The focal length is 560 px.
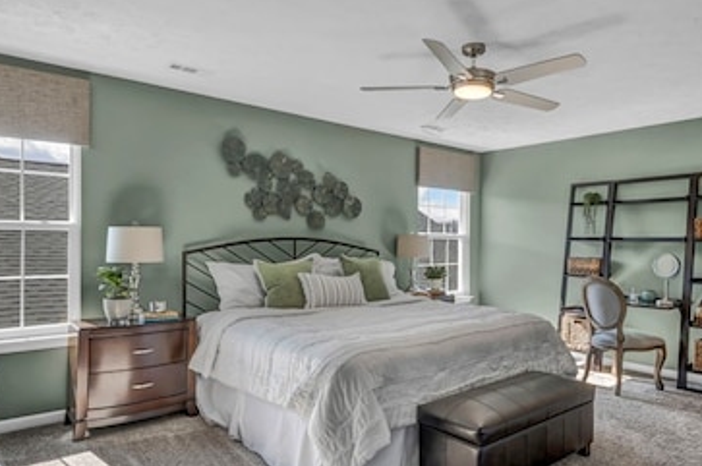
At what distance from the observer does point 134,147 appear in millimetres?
4470

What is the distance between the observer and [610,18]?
2.86 metres

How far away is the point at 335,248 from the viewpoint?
563cm

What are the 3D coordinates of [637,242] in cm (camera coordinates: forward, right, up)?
(535, 290, -10)

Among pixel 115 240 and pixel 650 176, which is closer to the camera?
pixel 115 240

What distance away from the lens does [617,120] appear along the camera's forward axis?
16.7 ft

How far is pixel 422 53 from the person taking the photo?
11.5 feet

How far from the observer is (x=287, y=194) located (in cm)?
527

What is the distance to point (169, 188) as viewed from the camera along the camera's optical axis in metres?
4.62

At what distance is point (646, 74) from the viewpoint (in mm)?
3714

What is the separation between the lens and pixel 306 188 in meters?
5.40

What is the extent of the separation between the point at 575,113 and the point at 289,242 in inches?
113

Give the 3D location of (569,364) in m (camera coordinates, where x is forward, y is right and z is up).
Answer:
(3.82, 1.57, -0.94)

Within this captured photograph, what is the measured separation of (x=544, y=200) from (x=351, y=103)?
2736mm

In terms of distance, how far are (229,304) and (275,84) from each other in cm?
174

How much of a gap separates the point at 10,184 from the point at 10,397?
1.44 m

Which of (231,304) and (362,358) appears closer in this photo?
(362,358)

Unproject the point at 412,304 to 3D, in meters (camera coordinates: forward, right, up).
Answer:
(4.70, 0.54, -0.61)

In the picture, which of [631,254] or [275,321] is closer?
[275,321]

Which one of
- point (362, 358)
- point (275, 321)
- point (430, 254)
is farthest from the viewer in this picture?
point (430, 254)

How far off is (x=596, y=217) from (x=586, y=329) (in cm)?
123

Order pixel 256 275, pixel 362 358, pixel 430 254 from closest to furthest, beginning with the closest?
pixel 362 358, pixel 256 275, pixel 430 254

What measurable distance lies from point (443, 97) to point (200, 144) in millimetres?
2066
